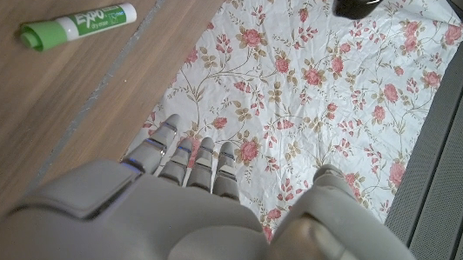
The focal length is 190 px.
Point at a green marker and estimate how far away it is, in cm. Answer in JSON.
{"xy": [73, 26], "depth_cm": 16.9}
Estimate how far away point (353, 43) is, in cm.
67.9
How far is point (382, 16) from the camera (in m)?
0.709
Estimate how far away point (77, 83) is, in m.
0.227
